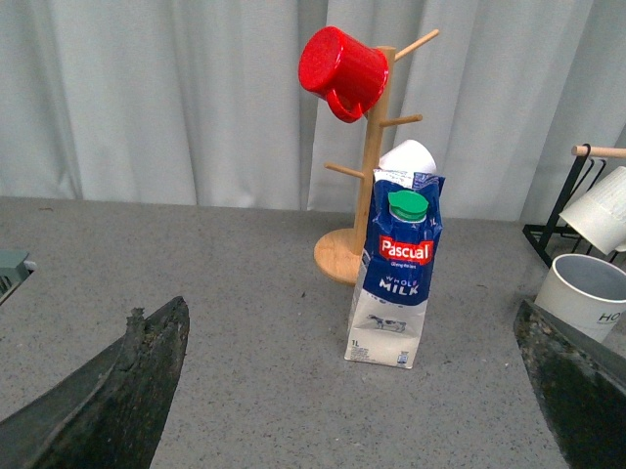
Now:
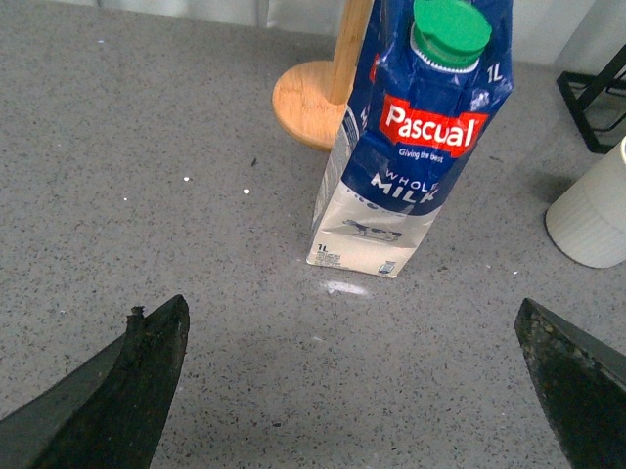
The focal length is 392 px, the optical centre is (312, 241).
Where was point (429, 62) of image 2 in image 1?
[400, 219]
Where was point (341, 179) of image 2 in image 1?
[363, 287]
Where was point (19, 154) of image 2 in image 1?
[148, 295]
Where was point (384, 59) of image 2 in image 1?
[376, 218]
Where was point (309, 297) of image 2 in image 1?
[348, 382]
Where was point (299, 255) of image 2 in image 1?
[339, 354]
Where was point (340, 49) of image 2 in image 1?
[358, 219]
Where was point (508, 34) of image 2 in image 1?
[437, 204]
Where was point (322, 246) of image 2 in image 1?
[354, 341]
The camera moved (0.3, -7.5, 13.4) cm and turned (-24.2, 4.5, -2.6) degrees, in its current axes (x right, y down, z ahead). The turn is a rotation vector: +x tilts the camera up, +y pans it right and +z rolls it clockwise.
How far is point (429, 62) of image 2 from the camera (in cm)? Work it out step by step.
Same point in image 1: (400, 219)
Lens distortion: small
Without the rotation = (400, 219) rotated by (24.2, -4.5, 2.6) degrees = (381, 44)
Parallax in x = 381 - 429 = -48 px
Pixels from centre = 381 - 312 = 69 px
Depth = (focal length · move right - pixels from centre · move ahead) / parallax = (392 · 0.3 - 69 · 13.4) / (-48) = (117.6 - 924.6) / (-48) = -807 / (-48) = 16.8 cm
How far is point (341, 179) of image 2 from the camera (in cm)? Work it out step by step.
Same point in image 1: (363, 287)
Lens distortion: small
Without the rotation = (363, 287) rotated by (24.2, -4.5, 2.6) degrees = (335, 119)
Parallax in y = 119 - 179 = -60 px
Pixels from centre = 119 - 241 = -122 px
Depth = (focal length · move down - pixels from centre · move ahead) / parallax = (392 · (-7.5) - (-122) · 13.4) / (-60) = (-2940 - (-1634.8)) / (-60) = -1305.2 / (-60) = 21.8 cm
